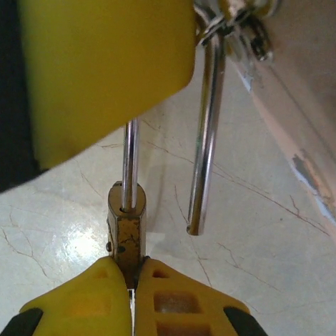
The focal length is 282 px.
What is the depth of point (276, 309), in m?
0.10
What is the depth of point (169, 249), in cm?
11.7
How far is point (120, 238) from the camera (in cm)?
8.9
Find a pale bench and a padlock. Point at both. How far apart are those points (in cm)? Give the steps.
Pale bench: pixel (3, 257), depth ~ 14.7 cm
Padlock: pixel (126, 232), depth ~ 8.9 cm
Gap across the image ~ 7.0 cm
Depth gap = 14.7 - 8.9 = 5.8 cm
Total distance = sqrt(gap across the image**2 + depth gap**2) = sqrt(7.0**2 + 5.8**2) = 9.1 cm
